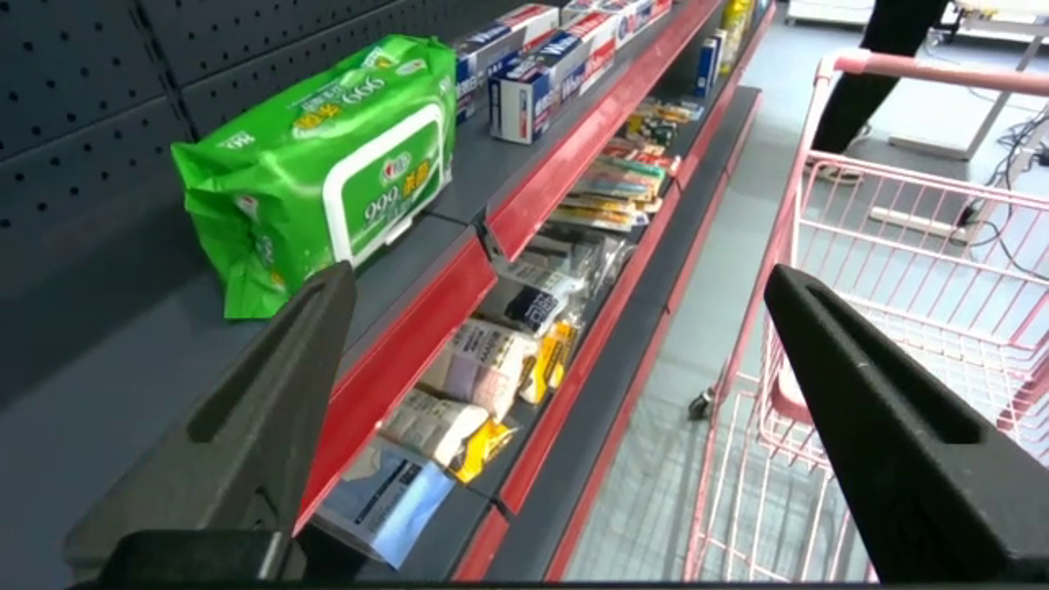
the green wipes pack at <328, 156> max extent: 19 cm
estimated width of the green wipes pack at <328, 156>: 11 cm
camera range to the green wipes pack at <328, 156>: 30 cm
